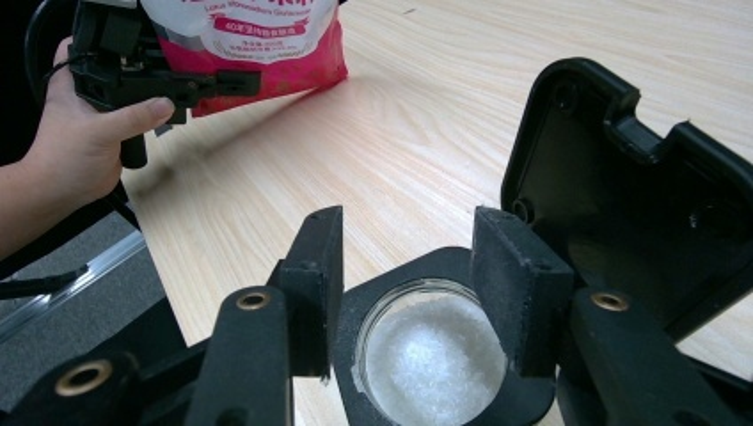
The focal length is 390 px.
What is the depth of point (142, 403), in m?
0.060
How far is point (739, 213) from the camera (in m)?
0.073
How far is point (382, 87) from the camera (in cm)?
38.6
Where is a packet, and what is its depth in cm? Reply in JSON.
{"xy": [276, 38], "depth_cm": 31.2}
